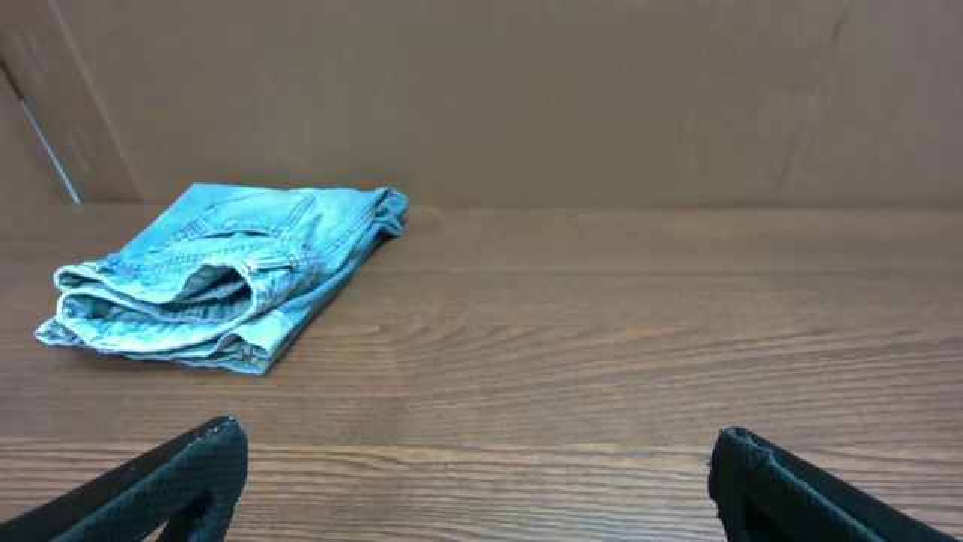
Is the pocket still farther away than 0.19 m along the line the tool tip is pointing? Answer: yep
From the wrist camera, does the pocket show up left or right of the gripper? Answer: It's left for the pocket.
